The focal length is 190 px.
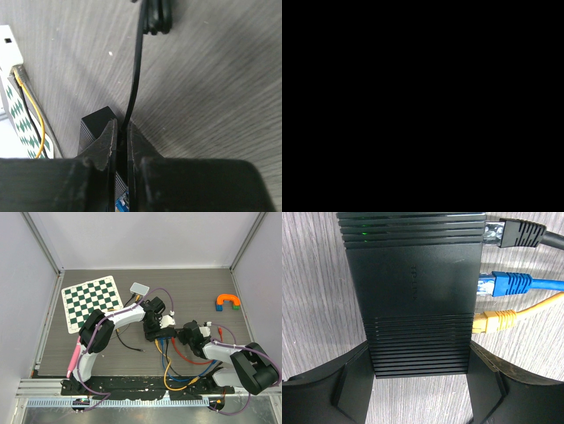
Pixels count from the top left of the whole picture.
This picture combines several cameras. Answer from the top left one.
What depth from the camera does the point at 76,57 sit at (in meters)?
0.194

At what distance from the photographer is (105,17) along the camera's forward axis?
5.65 inches

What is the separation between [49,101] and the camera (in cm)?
30.4

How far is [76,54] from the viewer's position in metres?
0.192

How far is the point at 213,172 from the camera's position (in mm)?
34

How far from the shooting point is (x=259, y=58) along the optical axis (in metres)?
0.086

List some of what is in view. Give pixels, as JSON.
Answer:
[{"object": "thin black cable", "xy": [136, 74]}]

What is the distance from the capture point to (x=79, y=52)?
187mm

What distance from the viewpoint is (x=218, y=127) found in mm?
111

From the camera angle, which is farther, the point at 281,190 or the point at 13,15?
the point at 13,15

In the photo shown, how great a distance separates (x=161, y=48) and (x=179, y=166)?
97mm

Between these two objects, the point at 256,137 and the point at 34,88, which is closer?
the point at 256,137

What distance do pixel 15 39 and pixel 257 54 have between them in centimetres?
37.4

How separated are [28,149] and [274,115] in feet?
2.376

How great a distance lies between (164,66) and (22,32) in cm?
27.5

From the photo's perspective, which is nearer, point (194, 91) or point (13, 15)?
point (194, 91)

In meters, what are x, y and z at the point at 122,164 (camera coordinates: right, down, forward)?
(-0.013, 0.041, 0.134)

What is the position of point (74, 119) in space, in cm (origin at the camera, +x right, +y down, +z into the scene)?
(-9.1, 1.9, 25.4)
